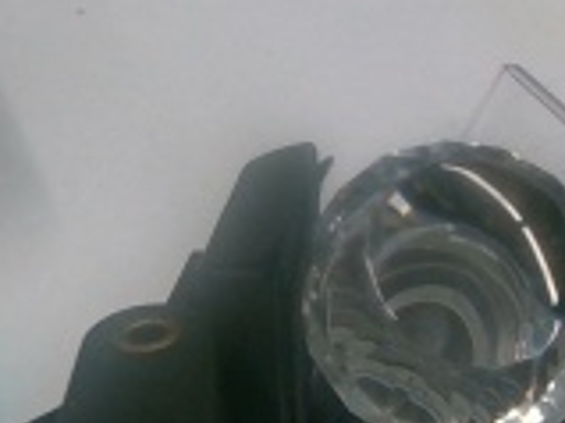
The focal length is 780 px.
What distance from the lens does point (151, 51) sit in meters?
0.37

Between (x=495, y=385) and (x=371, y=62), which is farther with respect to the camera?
(x=371, y=62)

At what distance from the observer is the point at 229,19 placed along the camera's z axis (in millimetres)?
390

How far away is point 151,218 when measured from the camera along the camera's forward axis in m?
0.31

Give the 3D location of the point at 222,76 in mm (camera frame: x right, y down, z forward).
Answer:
(-27, -63, 363)

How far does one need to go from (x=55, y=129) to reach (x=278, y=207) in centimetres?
26.7

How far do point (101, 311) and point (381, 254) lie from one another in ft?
0.69

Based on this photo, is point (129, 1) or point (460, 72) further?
point (129, 1)

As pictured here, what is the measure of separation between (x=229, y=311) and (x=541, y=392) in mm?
34

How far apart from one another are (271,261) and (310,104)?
278mm

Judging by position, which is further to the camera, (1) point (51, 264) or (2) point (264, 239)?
(1) point (51, 264)

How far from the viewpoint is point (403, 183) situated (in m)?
0.09

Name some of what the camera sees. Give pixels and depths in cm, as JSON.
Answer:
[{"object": "crystal-topped stamp", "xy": [449, 286], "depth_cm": 8.7}]

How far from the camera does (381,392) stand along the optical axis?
0.08m

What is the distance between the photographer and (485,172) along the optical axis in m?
0.09

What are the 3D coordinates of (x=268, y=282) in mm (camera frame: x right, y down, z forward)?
(-1, 7, 77)

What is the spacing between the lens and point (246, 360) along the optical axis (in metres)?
0.08

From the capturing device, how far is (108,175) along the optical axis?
322mm
